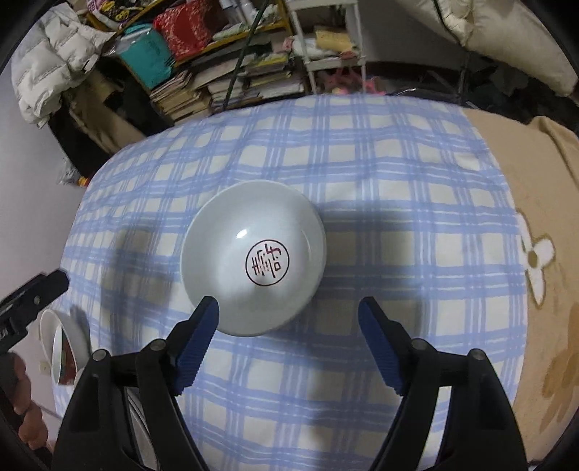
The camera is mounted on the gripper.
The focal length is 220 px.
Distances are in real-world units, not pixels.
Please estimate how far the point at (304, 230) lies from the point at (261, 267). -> 5.0cm
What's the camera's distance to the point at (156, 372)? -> The point at (156, 372) sits about 5.4cm away.
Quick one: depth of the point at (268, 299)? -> About 18.0cm from the camera.
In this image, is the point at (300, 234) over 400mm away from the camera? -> No
